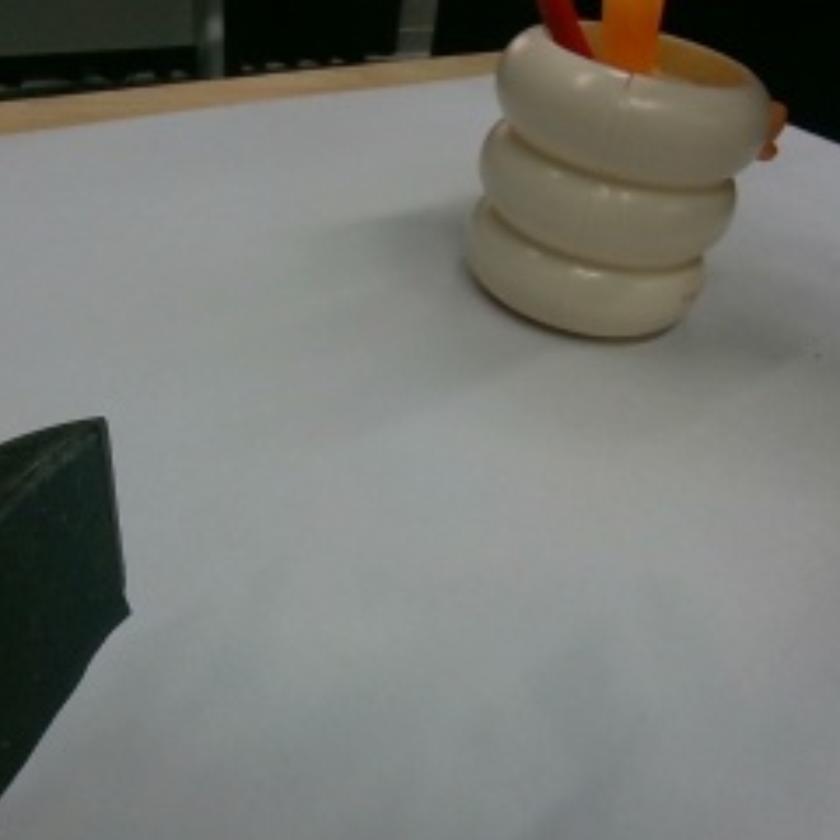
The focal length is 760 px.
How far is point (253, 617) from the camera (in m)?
0.185
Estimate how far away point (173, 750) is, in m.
0.157
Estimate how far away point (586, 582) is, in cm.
21.0
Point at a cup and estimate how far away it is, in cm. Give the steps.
Pixel: (617, 148)
Edges: (589, 333), (643, 76)
Apparent span = sqrt((643 - 589)^2 + (333 - 76)^2) = 263 px
True span: about 9.4 cm
Depth = focal length * true span / apparent span = 760 * 9.4 / 263 = 27.2 cm
